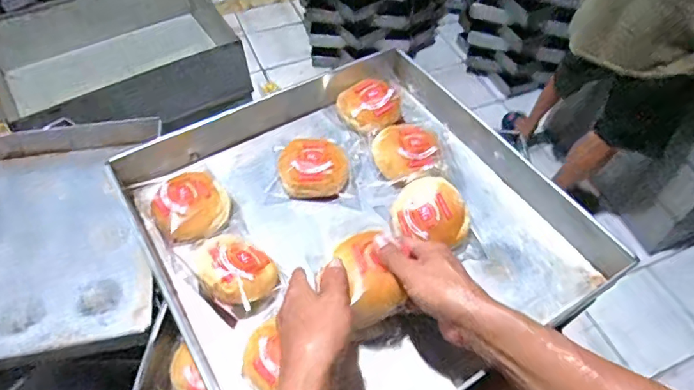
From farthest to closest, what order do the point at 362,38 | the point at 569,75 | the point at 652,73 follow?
the point at 362,38 > the point at 569,75 > the point at 652,73

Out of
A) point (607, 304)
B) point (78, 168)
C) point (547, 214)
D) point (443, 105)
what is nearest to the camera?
point (547, 214)

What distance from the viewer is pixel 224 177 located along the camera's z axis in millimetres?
677

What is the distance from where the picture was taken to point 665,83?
1250mm

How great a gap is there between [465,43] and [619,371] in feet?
6.93

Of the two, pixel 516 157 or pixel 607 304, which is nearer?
pixel 516 157

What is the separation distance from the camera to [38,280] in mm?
835

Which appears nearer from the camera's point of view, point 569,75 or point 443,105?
point 443,105

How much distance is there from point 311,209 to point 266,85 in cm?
166.8

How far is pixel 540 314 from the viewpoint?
0.55 meters

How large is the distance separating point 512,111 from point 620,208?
25.70 inches

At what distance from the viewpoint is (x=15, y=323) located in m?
0.79

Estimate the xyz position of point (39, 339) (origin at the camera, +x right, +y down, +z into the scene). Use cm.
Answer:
(-47.3, 22.3, 76.7)

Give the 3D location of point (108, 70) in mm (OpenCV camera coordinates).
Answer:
(-798, -416, 1675)

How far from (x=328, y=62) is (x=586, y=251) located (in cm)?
179.1

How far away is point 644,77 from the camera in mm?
1265

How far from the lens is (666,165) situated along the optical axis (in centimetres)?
142.8

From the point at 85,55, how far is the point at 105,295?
1.13m

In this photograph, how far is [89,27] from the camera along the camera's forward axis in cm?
163.3

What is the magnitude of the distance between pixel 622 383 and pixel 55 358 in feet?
2.50

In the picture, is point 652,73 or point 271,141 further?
point 652,73

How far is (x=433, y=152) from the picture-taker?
2.161ft

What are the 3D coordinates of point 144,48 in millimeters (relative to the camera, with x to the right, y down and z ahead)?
(-694, -504, 1719)
